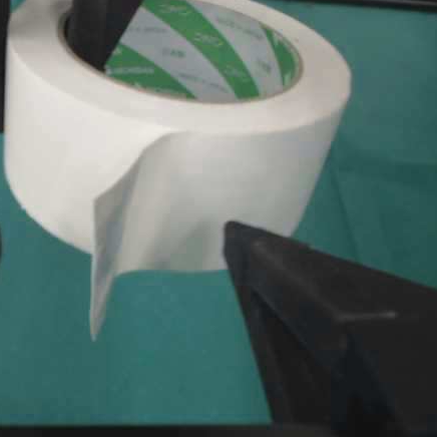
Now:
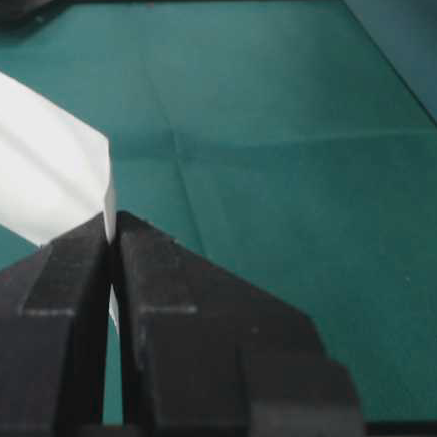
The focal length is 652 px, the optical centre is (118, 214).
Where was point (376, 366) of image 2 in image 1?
out of view
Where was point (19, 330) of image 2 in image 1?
on the gripper
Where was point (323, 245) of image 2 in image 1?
out of view
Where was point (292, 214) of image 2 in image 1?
out of view
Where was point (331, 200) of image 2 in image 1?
out of view
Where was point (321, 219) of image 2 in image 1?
out of view
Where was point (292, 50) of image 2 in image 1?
out of view
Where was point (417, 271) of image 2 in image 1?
out of view
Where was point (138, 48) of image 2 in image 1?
hidden
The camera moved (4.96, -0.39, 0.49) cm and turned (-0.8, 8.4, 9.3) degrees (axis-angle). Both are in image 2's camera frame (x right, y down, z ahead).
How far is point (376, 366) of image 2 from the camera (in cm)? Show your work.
In image 1: out of view, so can't triangulate
Estimated depth ≈ 35.6 cm
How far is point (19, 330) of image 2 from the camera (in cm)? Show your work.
In image 1: it moves with the camera, so can't triangulate
Estimated depth ≈ 7.6 cm
